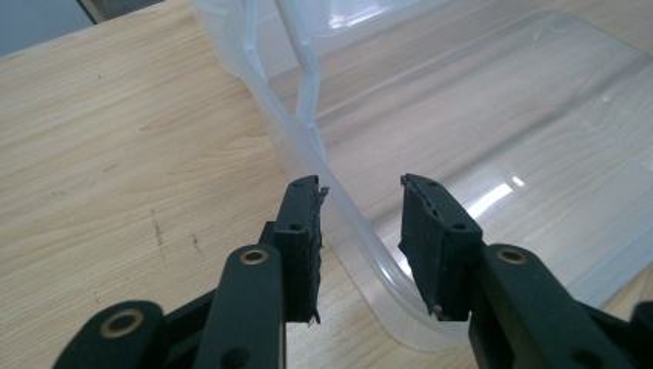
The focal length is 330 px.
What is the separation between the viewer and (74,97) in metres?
0.294

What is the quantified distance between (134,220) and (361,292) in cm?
15.7

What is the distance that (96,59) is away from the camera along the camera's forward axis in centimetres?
32.1

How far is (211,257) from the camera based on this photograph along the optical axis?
0.674ft

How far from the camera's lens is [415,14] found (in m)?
0.324

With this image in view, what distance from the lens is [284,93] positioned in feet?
0.911

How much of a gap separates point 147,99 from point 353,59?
7.20 inches

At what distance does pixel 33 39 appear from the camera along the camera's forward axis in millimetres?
1073

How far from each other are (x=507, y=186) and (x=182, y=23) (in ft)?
1.115

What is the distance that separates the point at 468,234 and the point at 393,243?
130 mm

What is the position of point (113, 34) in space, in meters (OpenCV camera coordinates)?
(-0.219, -0.154, 0.341)

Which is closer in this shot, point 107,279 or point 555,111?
point 107,279

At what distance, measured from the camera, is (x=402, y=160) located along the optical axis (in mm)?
234

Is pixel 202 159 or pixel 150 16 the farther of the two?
pixel 150 16

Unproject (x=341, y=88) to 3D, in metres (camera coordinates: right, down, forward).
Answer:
(0.013, -0.079, 0.276)

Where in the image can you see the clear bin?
(493, 116)

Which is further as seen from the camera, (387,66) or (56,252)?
(387,66)

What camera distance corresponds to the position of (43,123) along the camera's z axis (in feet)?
0.916
